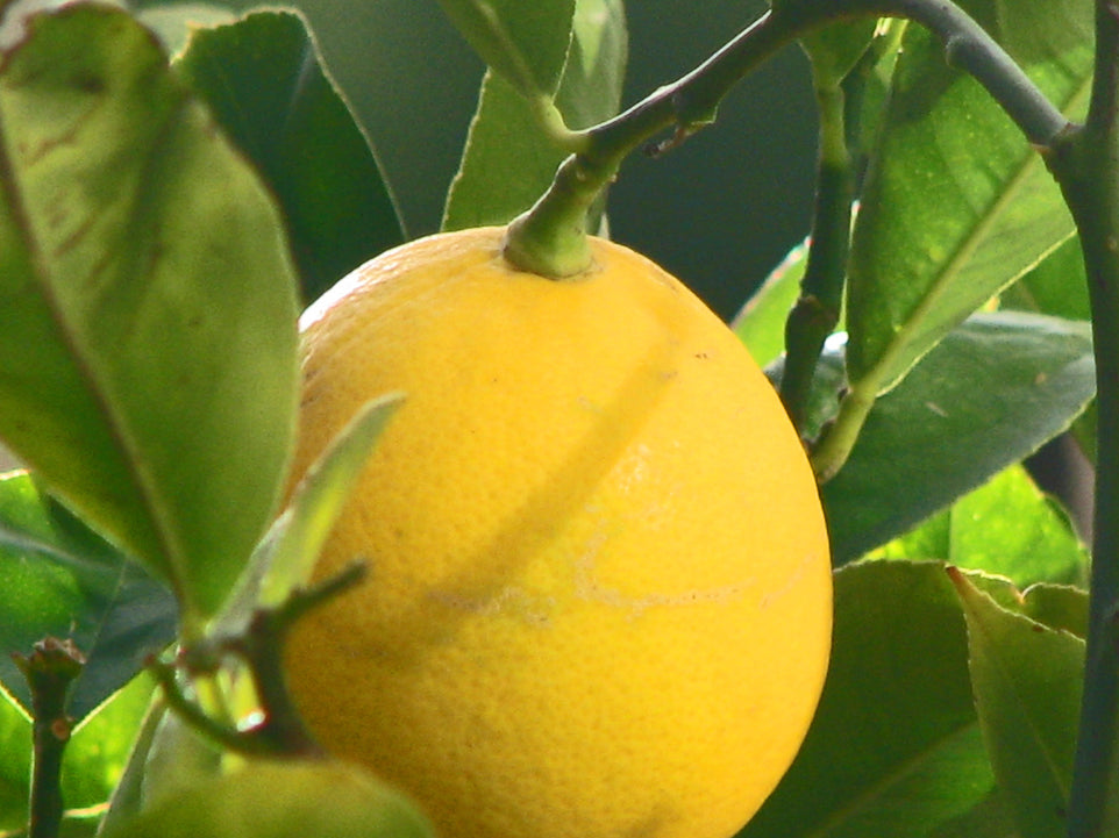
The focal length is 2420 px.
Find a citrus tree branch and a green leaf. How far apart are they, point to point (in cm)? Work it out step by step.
Citrus tree branch: at (822, 256), depth ≈ 31.1 cm
Green leaf: at (864, 773), depth ≈ 31.7 cm
Difference across the image ≈ 6.7 cm
Depth difference = 31.7 - 31.1 = 0.6 cm
Straight-line distance = sqrt(difference across the image^2 + depth difference^2) = sqrt(6.7^2 + 0.6^2) = 6.7 cm
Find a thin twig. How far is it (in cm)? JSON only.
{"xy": [47, 747], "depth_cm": 25.8}
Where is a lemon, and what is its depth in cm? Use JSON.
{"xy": [560, 567], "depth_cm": 25.5}
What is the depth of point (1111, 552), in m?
0.247
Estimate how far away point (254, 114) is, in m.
0.340
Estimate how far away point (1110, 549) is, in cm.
24.7
